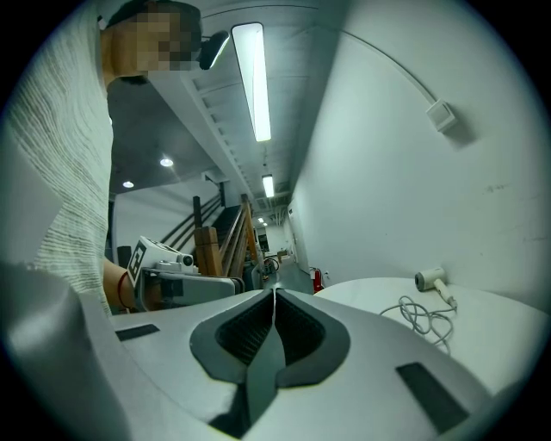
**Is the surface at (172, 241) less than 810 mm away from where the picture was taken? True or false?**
False.

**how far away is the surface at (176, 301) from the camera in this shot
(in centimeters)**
12.7 cm.

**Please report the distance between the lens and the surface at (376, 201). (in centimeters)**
64.7 cm.

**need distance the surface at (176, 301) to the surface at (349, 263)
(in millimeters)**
1283 mm.

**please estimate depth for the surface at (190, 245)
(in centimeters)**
230.7 cm.

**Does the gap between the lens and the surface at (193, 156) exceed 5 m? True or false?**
False.

